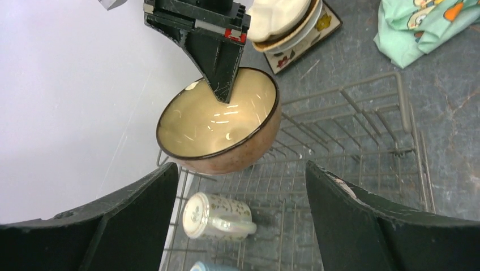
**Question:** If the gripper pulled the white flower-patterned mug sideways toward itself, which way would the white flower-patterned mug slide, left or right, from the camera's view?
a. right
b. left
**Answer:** a

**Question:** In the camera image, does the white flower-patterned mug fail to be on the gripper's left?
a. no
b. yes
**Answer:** a

